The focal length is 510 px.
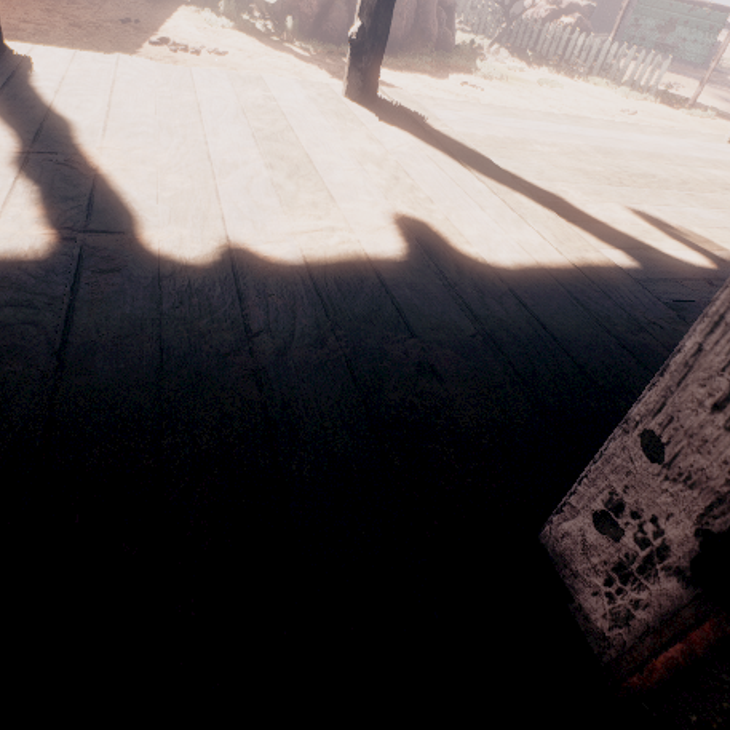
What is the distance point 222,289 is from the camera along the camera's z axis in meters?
1.64

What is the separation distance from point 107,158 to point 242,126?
91 cm

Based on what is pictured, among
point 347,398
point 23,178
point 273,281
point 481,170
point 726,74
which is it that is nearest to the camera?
point 347,398

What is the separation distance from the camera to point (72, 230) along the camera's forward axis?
5.52ft

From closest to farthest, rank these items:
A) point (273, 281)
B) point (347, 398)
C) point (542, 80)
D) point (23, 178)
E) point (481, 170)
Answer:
1. point (347, 398)
2. point (273, 281)
3. point (23, 178)
4. point (481, 170)
5. point (542, 80)

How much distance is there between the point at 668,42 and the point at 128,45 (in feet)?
44.4

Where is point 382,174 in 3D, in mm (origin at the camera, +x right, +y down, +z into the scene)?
(92, -1029, 2659)

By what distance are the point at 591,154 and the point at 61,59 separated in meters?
3.80

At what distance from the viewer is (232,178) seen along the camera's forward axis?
2.27m

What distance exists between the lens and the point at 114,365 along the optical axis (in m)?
1.30

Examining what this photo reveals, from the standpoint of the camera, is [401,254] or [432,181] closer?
[401,254]

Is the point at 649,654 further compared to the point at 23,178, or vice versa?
the point at 23,178

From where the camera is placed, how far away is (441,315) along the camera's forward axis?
1755 millimetres

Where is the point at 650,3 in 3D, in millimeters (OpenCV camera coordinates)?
(7632, -9684, 13020)

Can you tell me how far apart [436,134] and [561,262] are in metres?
1.59

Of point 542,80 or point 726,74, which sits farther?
point 726,74

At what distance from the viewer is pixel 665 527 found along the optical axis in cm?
88

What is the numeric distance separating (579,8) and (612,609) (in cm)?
1850

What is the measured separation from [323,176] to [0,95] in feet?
5.59

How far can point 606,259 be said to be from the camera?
240 centimetres

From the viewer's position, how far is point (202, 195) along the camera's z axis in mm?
2091

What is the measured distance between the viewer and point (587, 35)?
14786 millimetres

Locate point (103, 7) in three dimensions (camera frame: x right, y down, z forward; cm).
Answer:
(-494, -676, 891)
